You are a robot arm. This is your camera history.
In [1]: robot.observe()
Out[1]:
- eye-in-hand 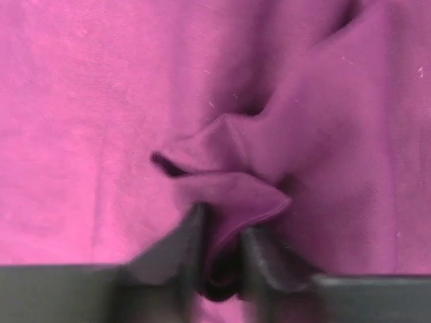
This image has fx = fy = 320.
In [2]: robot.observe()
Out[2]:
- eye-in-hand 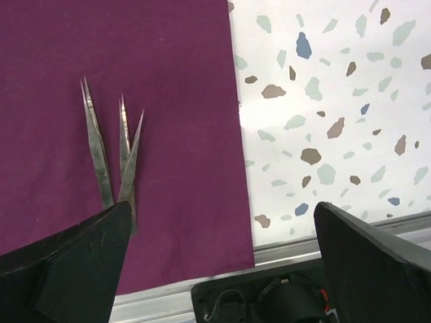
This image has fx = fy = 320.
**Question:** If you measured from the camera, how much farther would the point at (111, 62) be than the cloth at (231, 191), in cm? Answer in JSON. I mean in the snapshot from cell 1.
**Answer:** {"result_cm": 2.5}

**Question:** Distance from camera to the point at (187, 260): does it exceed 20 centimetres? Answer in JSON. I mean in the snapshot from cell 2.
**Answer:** {"result": true}

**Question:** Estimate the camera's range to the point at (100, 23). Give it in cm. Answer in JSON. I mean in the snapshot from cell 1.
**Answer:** {"result_cm": 14.1}

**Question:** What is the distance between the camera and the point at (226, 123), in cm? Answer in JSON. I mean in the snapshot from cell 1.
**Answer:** {"result_cm": 11.7}

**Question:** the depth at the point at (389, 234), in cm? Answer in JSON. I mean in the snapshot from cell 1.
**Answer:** {"result_cm": 11.8}

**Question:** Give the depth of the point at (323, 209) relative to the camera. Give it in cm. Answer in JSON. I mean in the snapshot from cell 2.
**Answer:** {"result_cm": 13.5}

